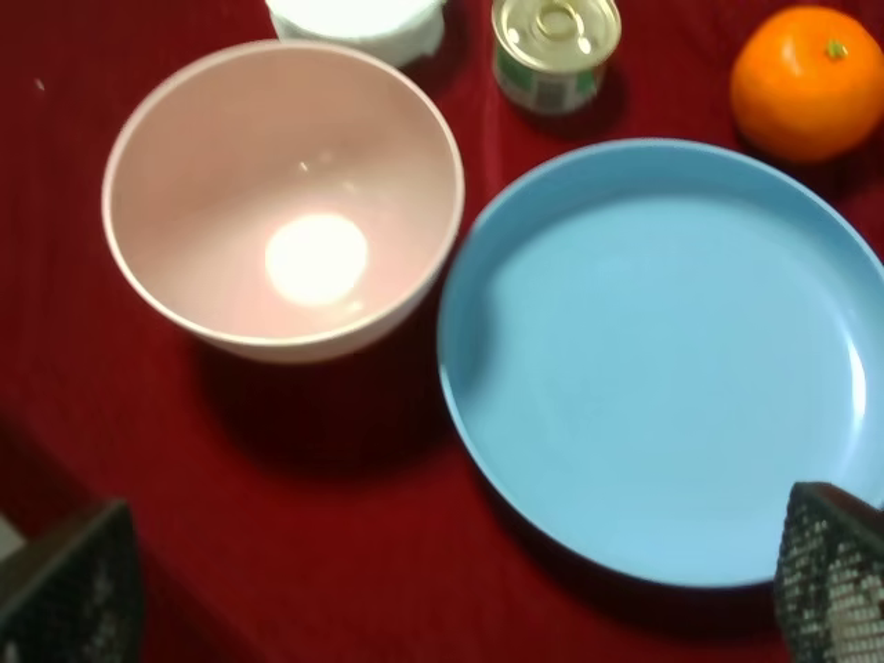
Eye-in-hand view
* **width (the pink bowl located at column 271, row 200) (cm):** 14.9
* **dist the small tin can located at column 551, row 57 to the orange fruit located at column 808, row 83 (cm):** 12.4
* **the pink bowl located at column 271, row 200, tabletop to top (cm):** 7.2
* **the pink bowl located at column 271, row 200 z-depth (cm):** 42.2
